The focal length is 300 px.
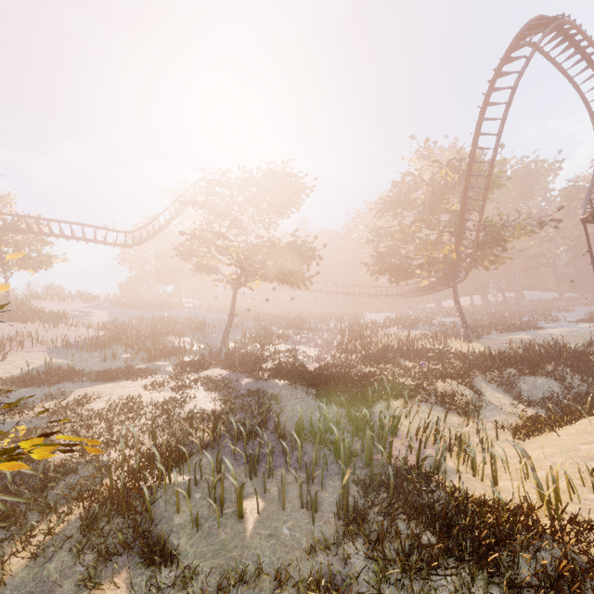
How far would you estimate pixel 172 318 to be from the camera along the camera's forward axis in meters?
35.9

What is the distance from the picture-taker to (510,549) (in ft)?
20.0

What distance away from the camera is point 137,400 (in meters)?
14.4

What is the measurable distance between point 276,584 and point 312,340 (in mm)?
25797

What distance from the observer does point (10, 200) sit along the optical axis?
97.4 feet

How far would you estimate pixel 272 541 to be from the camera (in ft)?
19.4

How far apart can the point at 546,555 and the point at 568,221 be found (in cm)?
8259

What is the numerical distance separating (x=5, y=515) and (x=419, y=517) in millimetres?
8912

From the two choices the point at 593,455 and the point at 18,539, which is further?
the point at 593,455

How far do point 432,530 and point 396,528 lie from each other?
0.85 m

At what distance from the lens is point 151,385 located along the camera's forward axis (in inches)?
617

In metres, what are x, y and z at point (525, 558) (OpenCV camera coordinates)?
(4.52, 5.16, 5.87)

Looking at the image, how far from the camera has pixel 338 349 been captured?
25812 mm

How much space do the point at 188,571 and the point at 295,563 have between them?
1870 mm

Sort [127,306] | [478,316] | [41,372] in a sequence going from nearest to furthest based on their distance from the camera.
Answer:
[41,372] → [127,306] → [478,316]

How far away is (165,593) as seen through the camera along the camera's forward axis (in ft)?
16.3

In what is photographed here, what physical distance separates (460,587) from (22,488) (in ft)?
33.4

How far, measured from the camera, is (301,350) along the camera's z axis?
26.9 meters

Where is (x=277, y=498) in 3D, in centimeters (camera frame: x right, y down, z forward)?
(-46, 490, 721)

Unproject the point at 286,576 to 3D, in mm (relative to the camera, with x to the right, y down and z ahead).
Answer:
(-176, 4604, 4887)

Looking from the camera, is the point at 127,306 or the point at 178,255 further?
the point at 127,306

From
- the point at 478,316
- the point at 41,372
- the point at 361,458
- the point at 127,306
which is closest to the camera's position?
the point at 361,458

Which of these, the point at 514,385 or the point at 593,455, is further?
the point at 514,385
